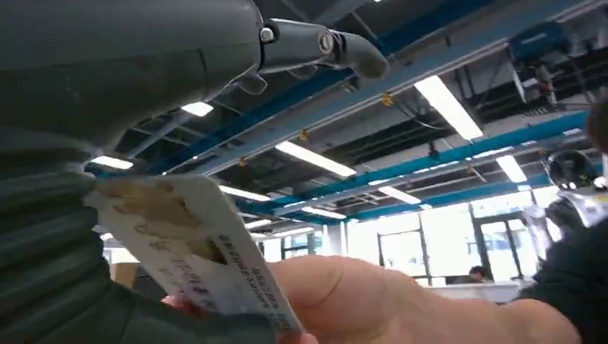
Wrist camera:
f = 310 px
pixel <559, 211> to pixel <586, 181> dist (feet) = 0.6
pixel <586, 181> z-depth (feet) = 4.5
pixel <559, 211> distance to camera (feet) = 4.4
